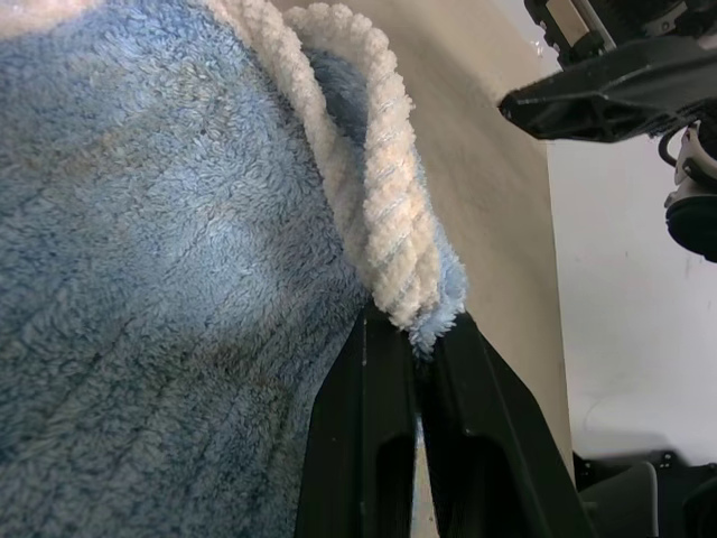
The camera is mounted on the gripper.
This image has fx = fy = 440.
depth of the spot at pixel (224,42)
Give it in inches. 4.1 inches
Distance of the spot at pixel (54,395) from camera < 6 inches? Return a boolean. true
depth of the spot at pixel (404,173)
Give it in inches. 3.1 inches
